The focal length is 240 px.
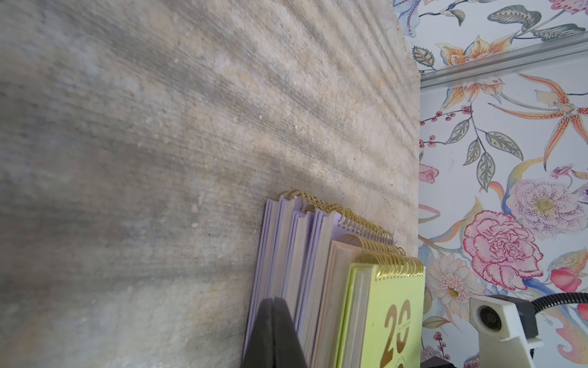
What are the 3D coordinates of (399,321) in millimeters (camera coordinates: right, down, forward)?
(69, 85, 170)

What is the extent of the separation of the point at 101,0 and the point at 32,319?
0.415 ft

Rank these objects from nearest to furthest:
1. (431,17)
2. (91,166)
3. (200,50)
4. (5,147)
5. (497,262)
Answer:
(5,147)
(91,166)
(200,50)
(431,17)
(497,262)

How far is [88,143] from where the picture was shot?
0.317ft

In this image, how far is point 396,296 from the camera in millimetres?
164

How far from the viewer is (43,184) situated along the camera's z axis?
0.09 meters

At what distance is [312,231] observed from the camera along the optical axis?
157 mm

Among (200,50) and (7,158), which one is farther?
(200,50)

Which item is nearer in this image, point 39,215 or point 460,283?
point 39,215

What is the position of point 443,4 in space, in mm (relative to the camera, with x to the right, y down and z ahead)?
(300, -340, 509)

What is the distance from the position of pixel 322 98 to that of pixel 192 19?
0.492 ft

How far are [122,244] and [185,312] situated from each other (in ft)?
0.17

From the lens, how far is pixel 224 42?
15.5 centimetres

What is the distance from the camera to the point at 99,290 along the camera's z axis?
0.10 metres

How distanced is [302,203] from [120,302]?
11.6 centimetres

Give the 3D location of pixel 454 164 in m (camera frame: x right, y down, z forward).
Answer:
(0.418, -0.048, 0.675)

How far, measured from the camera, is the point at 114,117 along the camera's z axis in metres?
0.10

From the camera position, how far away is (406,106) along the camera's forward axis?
0.55 meters

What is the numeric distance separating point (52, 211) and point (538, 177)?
80.4cm

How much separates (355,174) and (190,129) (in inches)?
9.25

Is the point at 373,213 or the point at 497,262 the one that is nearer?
the point at 373,213

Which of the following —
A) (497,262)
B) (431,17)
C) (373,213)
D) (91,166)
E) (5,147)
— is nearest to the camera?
(5,147)

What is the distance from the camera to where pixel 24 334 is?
82 mm
